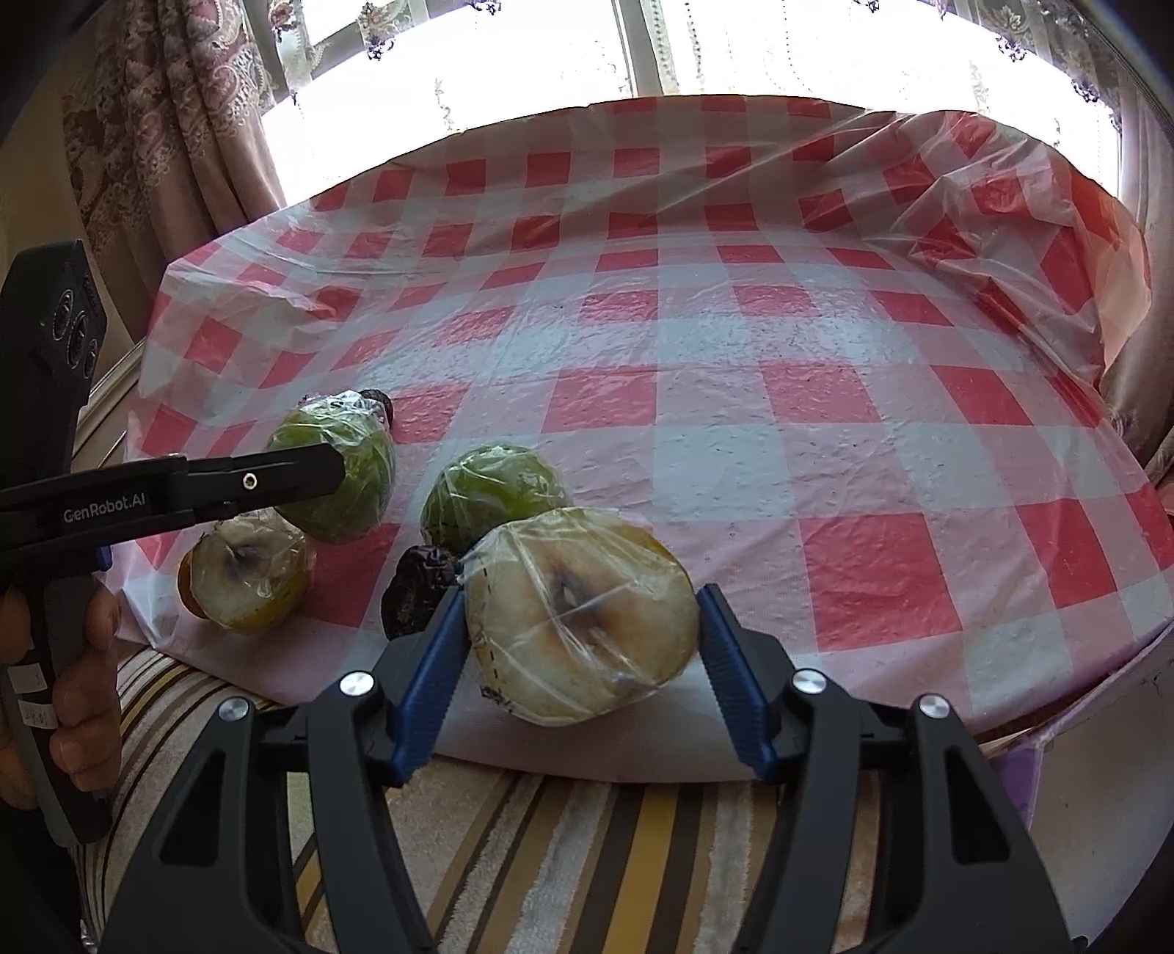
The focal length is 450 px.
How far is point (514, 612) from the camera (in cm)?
11.1
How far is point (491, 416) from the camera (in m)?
0.241
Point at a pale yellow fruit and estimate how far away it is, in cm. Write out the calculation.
Location: (580, 614)
Edges: (470, 638), (691, 585)
Span in the image = sqrt((691 - 470)^2 + (638 - 585)^2) = 227 px
True span ≈ 5.9 cm
Distance from the camera = focal length * true span / span in the image = 450 * 5.9 / 227 = 11.7 cm
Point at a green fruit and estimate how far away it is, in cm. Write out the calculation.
Location: (495, 485)
Edges: (421, 524), (548, 464)
Span in the image = sqrt((548 - 421)^2 + (524 - 464)^2) = 140 px
True span ≈ 5.3 cm
Distance from the camera = focal length * true span / span in the image = 450 * 5.3 / 140 = 17.0 cm
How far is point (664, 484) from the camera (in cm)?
18.3
